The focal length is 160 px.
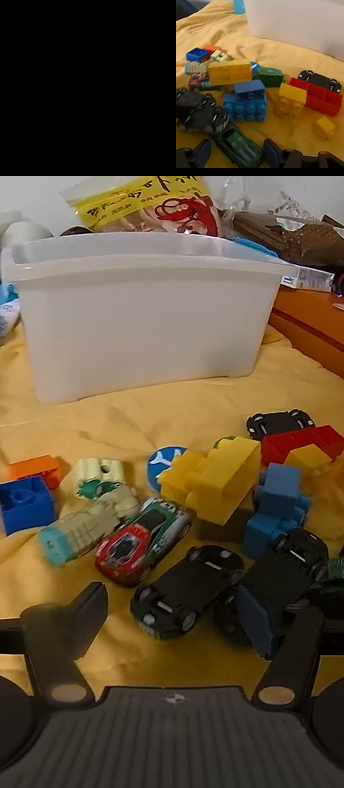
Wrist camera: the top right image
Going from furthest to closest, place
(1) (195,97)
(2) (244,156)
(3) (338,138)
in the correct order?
(1) (195,97), (3) (338,138), (2) (244,156)

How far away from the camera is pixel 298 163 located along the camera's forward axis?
0.251 ft

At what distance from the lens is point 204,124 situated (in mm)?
147

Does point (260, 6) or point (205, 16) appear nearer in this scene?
point (260, 6)

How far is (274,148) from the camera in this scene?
0.108 metres

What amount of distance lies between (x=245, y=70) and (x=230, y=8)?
40.2 centimetres

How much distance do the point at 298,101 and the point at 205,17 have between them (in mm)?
395

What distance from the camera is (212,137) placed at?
0.504ft

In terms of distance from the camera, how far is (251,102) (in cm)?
17.1

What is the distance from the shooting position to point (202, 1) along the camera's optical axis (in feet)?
3.060

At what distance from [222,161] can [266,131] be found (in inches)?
2.21

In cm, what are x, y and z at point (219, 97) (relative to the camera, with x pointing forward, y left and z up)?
(20.3, 5.3, -1.7)

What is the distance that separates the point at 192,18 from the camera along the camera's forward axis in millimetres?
409

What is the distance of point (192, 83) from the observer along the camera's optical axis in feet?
0.687

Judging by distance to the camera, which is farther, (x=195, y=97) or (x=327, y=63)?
(x=327, y=63)

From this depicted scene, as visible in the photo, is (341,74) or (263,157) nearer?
(263,157)

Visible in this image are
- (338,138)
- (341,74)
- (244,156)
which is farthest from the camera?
(341,74)

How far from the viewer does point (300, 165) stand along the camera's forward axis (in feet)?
0.246

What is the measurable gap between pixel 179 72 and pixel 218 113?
0.451 feet

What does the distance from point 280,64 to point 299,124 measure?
116 mm

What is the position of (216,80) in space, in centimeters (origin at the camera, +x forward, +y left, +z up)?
(18.1, 5.0, 0.5)

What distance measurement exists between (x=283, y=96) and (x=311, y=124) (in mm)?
48

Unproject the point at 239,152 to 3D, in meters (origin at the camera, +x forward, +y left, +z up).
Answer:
(0.136, 0.018, -0.063)
